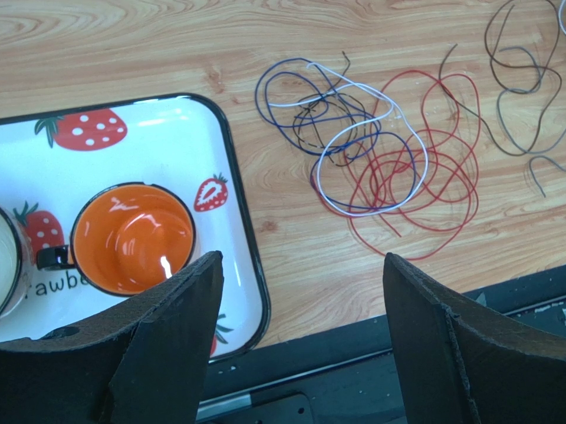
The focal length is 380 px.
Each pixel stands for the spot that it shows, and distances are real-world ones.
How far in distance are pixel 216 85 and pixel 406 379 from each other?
37.7 centimetres

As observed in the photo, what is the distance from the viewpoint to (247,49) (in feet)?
1.42

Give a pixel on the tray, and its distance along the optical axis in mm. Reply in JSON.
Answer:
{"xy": [161, 132], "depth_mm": 398}

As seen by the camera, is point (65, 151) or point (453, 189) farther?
point (453, 189)

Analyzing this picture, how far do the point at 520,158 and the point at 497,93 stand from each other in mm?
86

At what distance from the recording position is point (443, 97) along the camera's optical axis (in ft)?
1.48

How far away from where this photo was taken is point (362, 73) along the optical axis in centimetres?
44.5

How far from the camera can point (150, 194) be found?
0.30m

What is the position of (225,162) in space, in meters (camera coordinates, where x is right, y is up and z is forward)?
(-0.058, 0.051, 0.398)

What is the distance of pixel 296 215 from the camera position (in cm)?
40.3

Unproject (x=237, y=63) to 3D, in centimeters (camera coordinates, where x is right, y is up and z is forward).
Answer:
(-4.9, 16.4, 42.8)

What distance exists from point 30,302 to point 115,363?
35.6 cm

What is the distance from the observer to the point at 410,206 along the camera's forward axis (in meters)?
0.42

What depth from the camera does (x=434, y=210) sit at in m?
0.42

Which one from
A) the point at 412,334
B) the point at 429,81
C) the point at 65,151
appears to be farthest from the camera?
the point at 429,81

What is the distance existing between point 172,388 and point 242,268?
0.29 metres

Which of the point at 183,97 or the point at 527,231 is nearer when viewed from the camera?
the point at 183,97

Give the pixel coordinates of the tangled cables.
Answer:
(383, 159)

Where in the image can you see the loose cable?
[534,88]

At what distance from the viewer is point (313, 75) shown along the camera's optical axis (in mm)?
437
